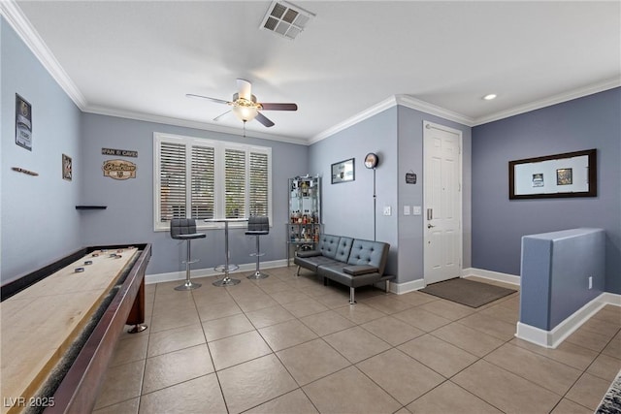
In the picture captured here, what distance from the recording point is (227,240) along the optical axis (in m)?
4.67

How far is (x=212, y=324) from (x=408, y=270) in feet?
9.61

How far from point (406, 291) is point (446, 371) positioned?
6.31 feet

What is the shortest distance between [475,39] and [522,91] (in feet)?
5.99

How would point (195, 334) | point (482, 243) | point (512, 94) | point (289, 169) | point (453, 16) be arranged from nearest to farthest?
point (453, 16), point (195, 334), point (512, 94), point (482, 243), point (289, 169)

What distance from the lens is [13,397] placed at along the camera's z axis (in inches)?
26.5

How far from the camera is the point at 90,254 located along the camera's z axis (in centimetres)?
262

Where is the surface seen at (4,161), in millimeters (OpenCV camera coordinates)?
(-2517, -375, 2035)

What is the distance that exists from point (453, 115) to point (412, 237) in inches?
94.4

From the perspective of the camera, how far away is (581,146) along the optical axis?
3566 mm

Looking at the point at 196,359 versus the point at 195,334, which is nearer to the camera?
the point at 196,359

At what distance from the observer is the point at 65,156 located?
3328 millimetres

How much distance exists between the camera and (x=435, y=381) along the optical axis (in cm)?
191

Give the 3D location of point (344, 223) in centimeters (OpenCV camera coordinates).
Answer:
(69, 33, 498)

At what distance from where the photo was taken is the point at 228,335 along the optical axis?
2.61m

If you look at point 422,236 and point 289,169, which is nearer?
point 422,236

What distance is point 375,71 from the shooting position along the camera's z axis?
3.10 meters

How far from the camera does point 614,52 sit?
272 centimetres

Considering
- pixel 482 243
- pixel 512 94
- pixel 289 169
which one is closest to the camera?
pixel 512 94

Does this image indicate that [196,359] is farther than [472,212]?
No

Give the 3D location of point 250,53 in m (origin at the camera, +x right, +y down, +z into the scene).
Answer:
(-0.65, -1.67, 2.70)

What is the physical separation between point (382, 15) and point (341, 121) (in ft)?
8.91

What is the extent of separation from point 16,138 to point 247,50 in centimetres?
226
